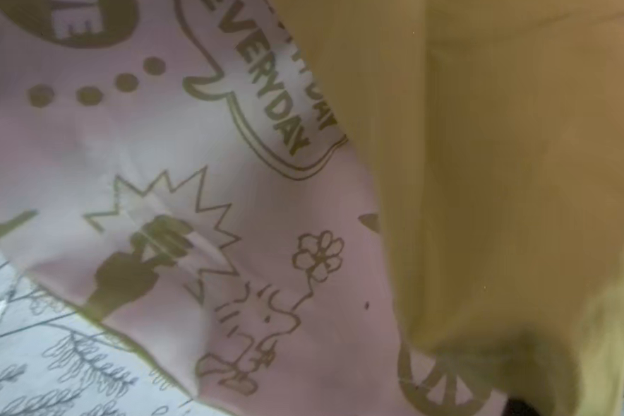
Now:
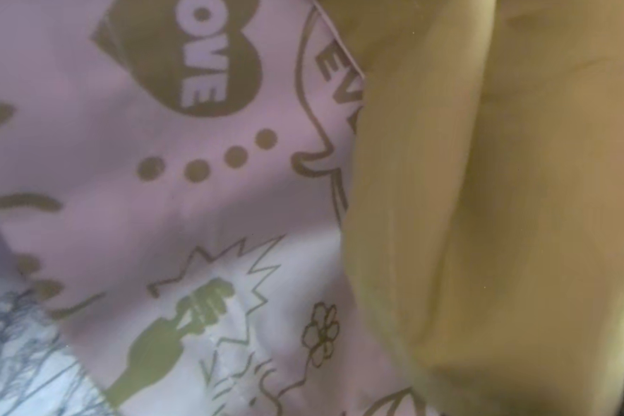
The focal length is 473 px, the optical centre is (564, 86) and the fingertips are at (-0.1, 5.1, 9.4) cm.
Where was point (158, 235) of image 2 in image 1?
[67, 155]
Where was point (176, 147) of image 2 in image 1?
[61, 76]
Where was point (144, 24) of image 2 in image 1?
out of view
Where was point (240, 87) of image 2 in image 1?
[116, 19]
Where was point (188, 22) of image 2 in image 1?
out of view
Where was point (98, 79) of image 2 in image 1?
out of view
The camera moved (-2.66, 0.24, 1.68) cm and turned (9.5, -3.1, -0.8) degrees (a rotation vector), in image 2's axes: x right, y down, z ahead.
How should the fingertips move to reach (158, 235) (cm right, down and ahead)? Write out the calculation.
Same point in image 1: (67, 155)
Lens distortion: small
With the camera's turn undone = (67, 155) rotated by (-9.5, 3.1, 0.8) degrees = (100, 225)
Shift in x = 100 - 158 = -58 px
Pixels from centre = 100 - 564 = -464 px
Depth = (focal length × move right - pixels from centre × move ahead) / shift = (473 × (-2.66) - (-464) × 1.68) / (-58) = (-1258.18 - (-779.52)) / (-58) = -478.66 / (-58) = 8.3 cm
Right of the camera ≈ -7.1 cm
Down from the camera ≈ 2.4 cm
From the fingertips = (right, down, depth) - fingertips = (-7.1, 2.4, 8.3) - (-0.1, 5.1, 9.4) = (-7.0, -2.7, -1.1) cm
Between the fingers? no
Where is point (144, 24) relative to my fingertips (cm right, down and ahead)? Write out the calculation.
Same point in image 1: out of view, so can't triangulate
Depth by eye ≈ 7.7 cm
Right of the camera = (x - centre x) × depth / focal length = (144 - 564) × 7.7 / 473 = -6.8 cm
Down from the camera = (y - centre y) × depth / focal length = (24 - 86) × 7.7 / 473 = -1.0 cm
From the fingertips = (right, down, depth) - fingertips = (-6.8, -1.0, 7.7) - (-0.1, 5.1, 9.4) = (-6.7, -6.1, -1.7) cm
Between the fingers? no
